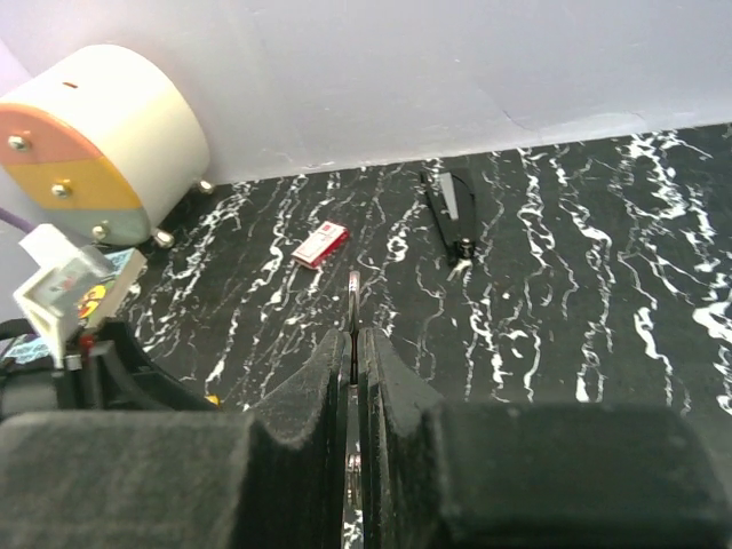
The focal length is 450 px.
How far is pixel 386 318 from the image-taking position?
48.2 cm

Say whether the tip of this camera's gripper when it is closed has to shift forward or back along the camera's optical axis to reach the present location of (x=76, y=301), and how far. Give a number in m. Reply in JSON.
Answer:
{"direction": "forward", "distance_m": 0.139}

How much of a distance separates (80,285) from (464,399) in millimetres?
309

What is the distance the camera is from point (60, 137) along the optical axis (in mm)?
544

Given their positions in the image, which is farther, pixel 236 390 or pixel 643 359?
pixel 236 390

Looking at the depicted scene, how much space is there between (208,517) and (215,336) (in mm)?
536

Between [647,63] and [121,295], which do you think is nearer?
[647,63]

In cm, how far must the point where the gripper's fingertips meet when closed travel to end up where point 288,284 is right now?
42.2

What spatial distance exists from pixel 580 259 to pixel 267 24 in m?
0.486

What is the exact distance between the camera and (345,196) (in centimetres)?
65.0

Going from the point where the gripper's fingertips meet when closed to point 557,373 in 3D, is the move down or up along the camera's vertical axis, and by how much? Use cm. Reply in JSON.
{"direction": "down", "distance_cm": 6.5}

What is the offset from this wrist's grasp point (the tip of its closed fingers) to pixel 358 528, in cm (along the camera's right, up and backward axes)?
(0.2, -17.9, -20.1)

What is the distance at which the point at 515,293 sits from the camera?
456mm

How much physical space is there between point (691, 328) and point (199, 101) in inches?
27.28

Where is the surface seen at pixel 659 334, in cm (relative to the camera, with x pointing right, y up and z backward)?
(25.2, -4.8, -38.4)

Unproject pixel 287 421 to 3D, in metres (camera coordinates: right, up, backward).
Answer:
(-0.013, -0.023, -0.072)

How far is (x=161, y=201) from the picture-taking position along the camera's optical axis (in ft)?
2.129

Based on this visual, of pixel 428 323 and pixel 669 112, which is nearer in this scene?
pixel 428 323

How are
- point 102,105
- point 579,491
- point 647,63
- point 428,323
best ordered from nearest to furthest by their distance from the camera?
1. point 579,491
2. point 428,323
3. point 647,63
4. point 102,105

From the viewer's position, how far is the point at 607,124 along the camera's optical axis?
0.575m

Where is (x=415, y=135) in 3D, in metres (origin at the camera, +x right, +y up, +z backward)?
(0.071, 0.207, -0.650)

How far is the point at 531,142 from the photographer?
608 millimetres

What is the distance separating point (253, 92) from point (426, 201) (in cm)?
30.8

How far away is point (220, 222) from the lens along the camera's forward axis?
2.293 ft

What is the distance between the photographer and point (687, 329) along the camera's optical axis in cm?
38.0

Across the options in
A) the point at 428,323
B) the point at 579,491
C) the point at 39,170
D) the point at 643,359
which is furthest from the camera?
the point at 39,170

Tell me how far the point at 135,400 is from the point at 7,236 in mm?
575
